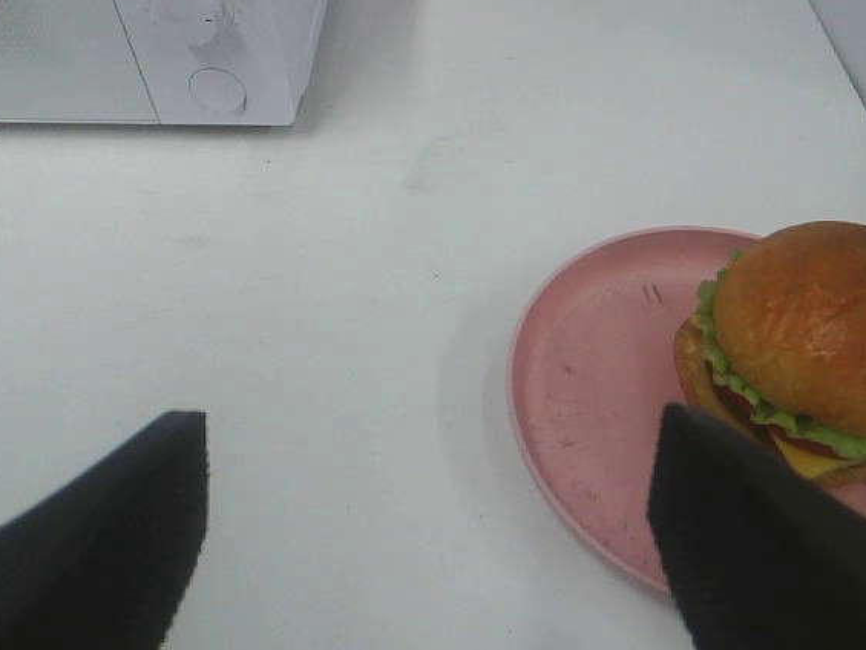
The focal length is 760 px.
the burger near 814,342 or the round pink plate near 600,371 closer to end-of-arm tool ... the burger
